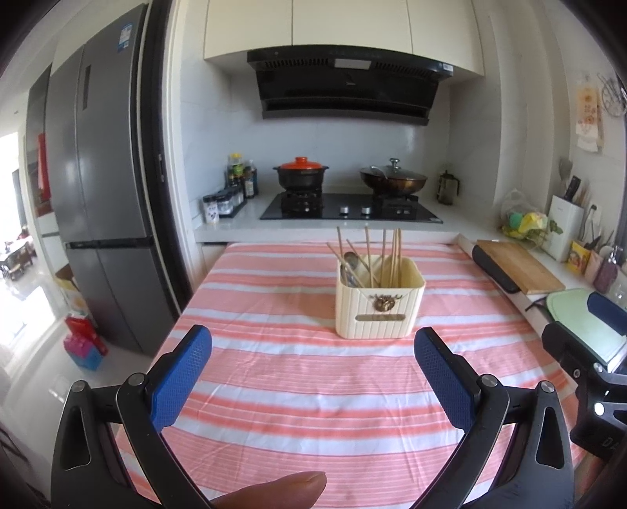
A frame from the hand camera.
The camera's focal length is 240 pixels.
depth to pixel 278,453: 254mm
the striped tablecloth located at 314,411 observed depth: 320mm
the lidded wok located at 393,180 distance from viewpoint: 913mm
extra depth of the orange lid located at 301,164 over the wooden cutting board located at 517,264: 452mm
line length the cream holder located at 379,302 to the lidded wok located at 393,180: 675mm
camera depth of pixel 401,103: 971mm
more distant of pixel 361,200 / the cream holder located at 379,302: pixel 361,200
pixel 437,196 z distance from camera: 1258mm
